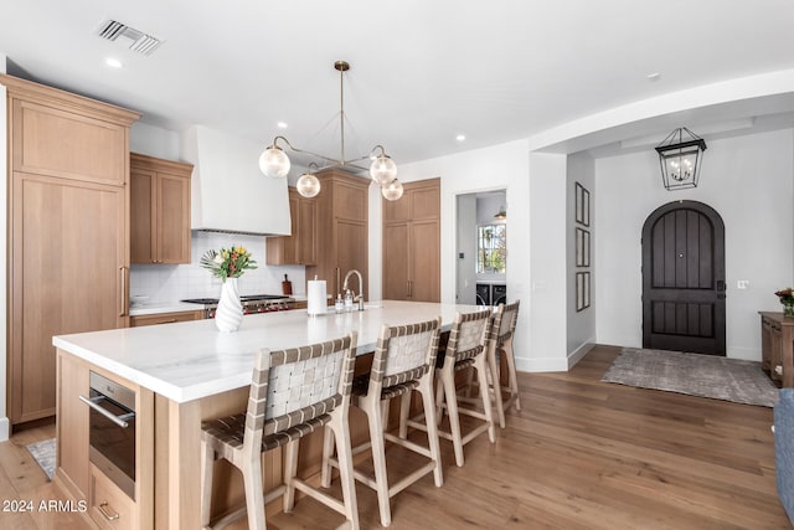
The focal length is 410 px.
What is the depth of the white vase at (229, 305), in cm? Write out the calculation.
Edges: (234, 277), (225, 332)
Real size ≈ 31.1 cm
Apparent size = sqrt((234 - 225)^2 + (332 - 277)^2) = 56 px
Distance = focal length * real size / apparent size = 410 * 31.1 / 56 = 227.7 cm
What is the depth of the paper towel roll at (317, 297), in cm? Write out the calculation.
Edges: (317, 279), (317, 315)
Real size ≈ 26.6 cm
Apparent size = 315 - 279 = 36 px
Distance = focal length * real size / apparent size = 410 * 26.6 / 36 = 302.9 cm
